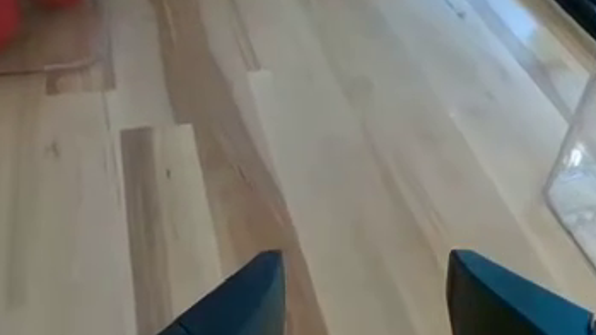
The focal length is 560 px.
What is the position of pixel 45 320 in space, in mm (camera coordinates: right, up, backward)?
(-117, -71, -259)

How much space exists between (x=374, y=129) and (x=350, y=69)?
6.7 centimetres

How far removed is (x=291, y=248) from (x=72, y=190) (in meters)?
0.126

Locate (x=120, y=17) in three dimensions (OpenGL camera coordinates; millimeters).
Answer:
(-135, 114, -431)

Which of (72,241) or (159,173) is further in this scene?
(159,173)

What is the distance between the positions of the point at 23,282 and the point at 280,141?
0.544 feet

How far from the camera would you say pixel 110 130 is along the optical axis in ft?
1.143

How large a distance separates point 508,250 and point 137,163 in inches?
8.77

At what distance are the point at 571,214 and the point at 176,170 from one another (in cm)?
24.4

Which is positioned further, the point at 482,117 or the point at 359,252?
the point at 482,117

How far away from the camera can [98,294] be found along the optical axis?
271 mm

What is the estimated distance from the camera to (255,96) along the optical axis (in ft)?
1.263

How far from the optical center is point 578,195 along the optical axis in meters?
0.350

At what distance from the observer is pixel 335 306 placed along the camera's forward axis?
0.913 ft

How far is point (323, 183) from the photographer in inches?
13.21

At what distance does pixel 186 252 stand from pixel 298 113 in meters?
0.130

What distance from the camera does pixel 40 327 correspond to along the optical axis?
0.256m

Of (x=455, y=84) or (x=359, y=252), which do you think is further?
(x=455, y=84)

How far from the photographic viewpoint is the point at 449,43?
0.457 m

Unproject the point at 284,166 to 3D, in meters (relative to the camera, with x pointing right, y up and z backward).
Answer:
(-0.008, 0.000, -0.341)

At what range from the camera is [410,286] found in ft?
0.956

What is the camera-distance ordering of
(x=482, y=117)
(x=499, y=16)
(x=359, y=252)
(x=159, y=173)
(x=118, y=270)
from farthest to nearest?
(x=499, y=16)
(x=482, y=117)
(x=159, y=173)
(x=359, y=252)
(x=118, y=270)

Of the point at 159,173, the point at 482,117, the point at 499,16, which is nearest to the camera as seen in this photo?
the point at 159,173
